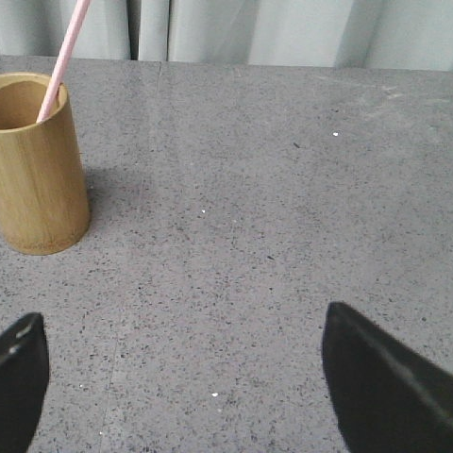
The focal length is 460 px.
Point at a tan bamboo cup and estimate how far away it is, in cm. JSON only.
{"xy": [26, 166], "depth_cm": 32.9}
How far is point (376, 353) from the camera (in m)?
0.087
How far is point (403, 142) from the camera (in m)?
0.533
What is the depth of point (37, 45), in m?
0.671
